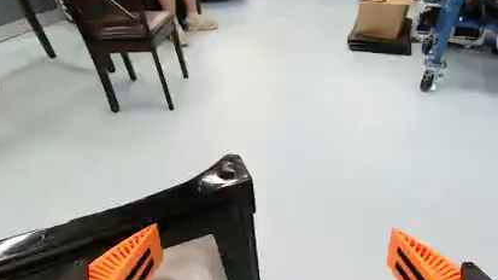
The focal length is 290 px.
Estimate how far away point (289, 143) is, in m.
1.503
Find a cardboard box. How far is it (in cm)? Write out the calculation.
Location: (382, 9)
Edges: (358, 7), (406, 15)
Apparent size = sqrt((406 - 358)**2 + (15 - 7)**2) = 49 px
Real size ~ 38.6 cm
Distance = focal length * real size / apparent size = 290 * 38.6 / 49 = 228.4 cm
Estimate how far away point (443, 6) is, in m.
2.094
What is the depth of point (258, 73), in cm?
211.5
